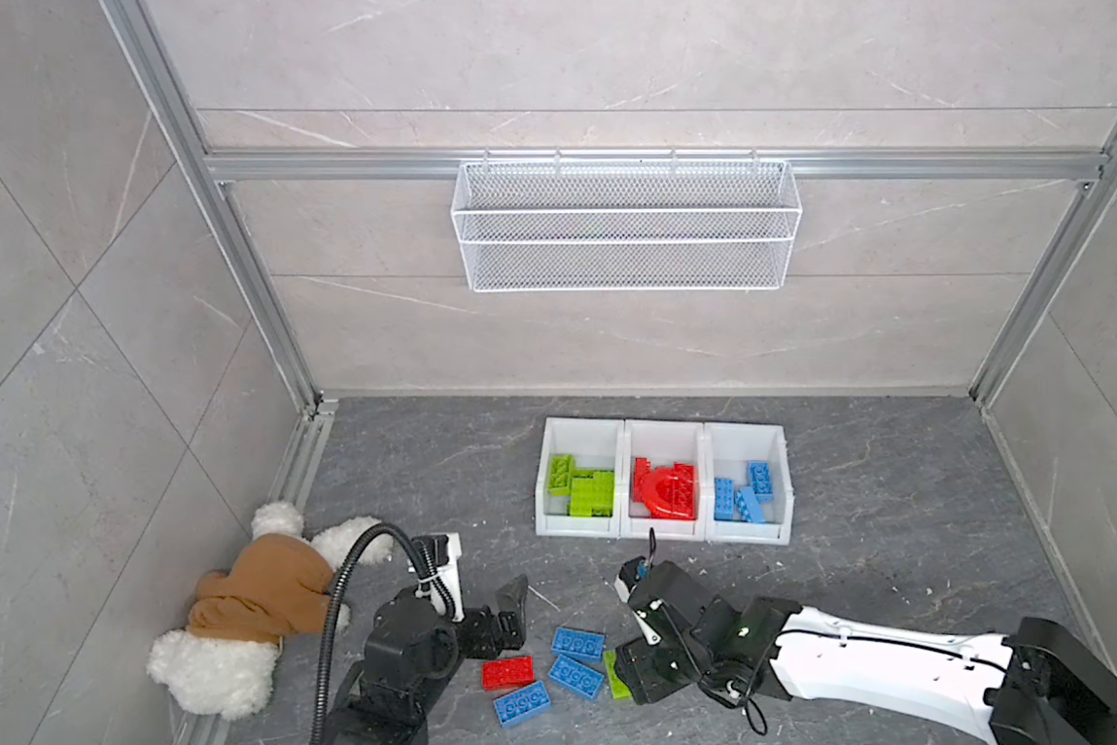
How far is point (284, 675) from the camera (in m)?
0.92
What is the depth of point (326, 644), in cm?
58.0
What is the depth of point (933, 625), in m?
0.96
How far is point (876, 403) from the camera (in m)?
1.23
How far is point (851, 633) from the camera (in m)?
0.56
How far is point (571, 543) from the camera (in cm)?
104.0
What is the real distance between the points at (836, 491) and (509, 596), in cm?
59.1
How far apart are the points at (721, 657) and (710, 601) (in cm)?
5.9
